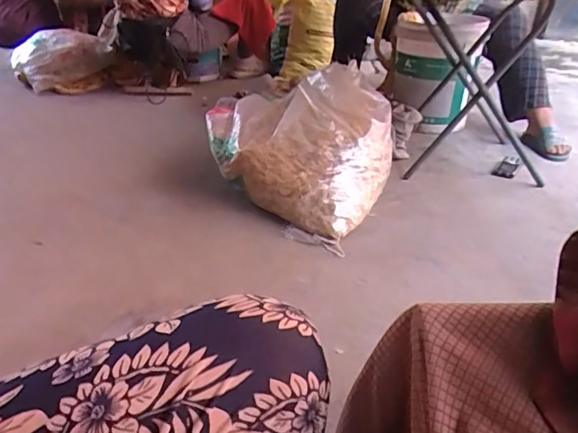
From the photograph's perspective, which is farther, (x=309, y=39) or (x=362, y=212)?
(x=309, y=39)

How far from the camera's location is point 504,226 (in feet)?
3.962

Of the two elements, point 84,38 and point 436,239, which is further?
point 84,38

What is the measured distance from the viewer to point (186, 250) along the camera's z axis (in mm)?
1178

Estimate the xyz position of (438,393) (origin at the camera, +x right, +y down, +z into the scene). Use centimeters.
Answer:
(8.4, 9.9, 27.6)

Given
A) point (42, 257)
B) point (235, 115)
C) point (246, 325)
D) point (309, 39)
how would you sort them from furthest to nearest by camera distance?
1. point (309, 39)
2. point (235, 115)
3. point (42, 257)
4. point (246, 325)

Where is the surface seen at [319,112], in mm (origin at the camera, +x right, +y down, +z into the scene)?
(79, -269, 1278)

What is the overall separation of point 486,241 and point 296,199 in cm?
46.2

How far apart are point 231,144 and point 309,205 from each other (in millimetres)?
276

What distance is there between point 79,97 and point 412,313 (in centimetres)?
222.3

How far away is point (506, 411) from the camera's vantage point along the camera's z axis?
261 mm

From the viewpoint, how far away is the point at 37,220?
1.234 metres

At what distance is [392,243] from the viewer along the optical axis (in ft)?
3.736

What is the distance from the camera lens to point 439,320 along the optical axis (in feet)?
0.989

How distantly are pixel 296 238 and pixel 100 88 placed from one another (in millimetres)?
1695

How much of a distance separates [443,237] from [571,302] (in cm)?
91.5

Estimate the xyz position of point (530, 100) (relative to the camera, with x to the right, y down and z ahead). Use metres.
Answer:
(0.769, -0.370, 1.577)

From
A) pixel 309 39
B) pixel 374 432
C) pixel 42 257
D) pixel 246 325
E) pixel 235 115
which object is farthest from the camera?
pixel 309 39

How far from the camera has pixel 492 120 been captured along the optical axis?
1503 millimetres

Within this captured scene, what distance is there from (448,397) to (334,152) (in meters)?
0.918

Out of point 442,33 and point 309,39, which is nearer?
point 442,33

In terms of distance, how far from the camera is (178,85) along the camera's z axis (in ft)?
7.701

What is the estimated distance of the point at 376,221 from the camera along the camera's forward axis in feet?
3.938
